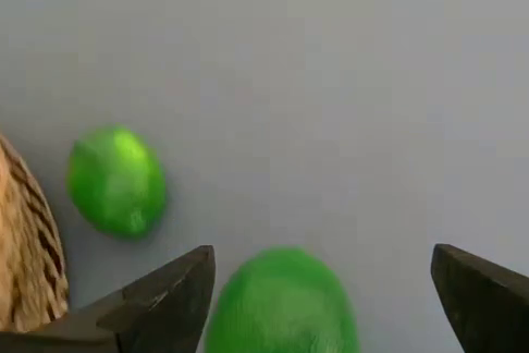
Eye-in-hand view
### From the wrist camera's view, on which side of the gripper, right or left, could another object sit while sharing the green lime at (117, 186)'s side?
left

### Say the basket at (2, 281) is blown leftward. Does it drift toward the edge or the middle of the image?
the edge

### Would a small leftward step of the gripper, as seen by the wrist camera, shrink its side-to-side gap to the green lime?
yes

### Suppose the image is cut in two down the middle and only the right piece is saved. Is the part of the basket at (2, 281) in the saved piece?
no

